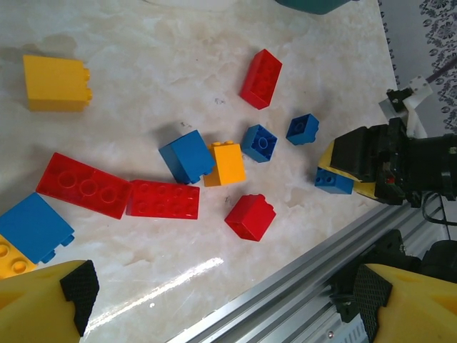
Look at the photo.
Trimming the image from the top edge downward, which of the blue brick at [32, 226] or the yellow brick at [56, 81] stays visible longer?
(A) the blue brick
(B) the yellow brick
A
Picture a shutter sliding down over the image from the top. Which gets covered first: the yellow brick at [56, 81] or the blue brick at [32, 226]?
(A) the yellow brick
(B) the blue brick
A
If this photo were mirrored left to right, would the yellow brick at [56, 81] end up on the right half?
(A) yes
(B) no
A
